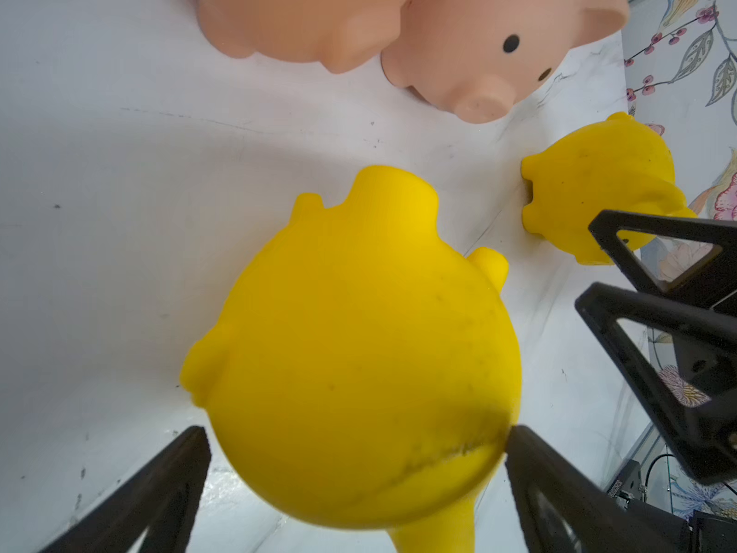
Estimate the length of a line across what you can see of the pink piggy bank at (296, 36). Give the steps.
Physical span ≈ 8.4 cm
Endpoints: (205, 36), (397, 36)
Apparent span = 397 - 205 = 192 px
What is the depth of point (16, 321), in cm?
10.1
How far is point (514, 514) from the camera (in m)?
0.274
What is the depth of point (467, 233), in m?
0.248
